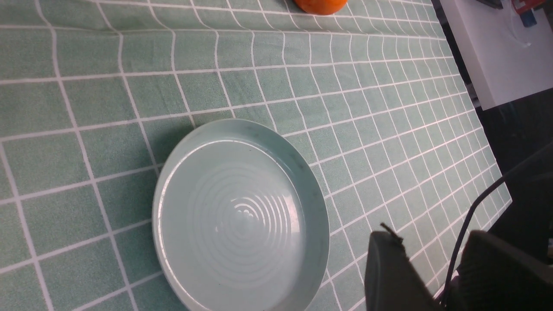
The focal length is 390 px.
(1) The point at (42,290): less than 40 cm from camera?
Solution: yes
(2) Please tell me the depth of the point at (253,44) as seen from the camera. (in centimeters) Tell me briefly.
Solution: Depth: 43.7 cm.
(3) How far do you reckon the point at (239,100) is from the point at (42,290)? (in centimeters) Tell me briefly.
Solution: Close to 24.6 cm.
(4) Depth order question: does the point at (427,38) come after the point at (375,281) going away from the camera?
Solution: yes
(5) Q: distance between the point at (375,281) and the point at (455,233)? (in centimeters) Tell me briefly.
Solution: Somewhere around 65.6 cm.
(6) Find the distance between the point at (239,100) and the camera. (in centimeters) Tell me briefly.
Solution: Approximately 41.3 cm.
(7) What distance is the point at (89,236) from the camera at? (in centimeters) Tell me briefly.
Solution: Close to 27.3 cm.
